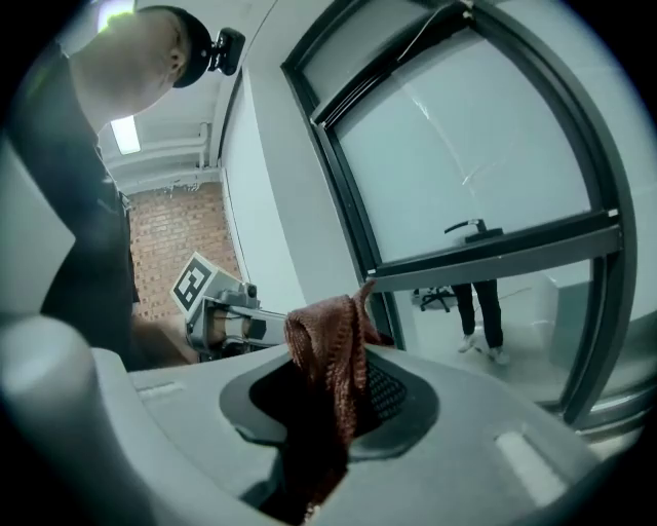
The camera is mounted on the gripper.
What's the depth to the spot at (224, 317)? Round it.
About 14 cm from the camera.
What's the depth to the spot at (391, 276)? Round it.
About 57 cm from the camera.
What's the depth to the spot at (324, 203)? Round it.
About 66 cm from the camera.
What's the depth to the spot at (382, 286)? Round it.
About 62 cm from the camera.
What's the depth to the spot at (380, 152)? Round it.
About 55 cm from the camera.
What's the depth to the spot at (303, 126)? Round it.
About 67 cm from the camera.
